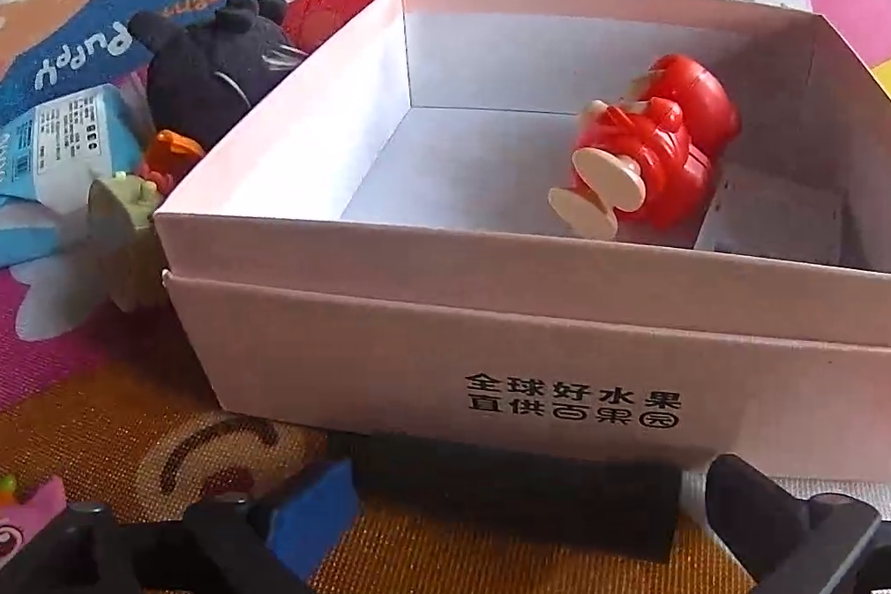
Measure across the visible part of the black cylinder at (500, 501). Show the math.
Real size ≈ 2.0 cm
Endpoints: (498, 531), (506, 452)
Size in the image = √((506 − 498)² + (531 − 452)²) = 79 px
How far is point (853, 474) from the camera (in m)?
0.16
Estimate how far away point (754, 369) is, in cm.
13.5
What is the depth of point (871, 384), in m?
0.13
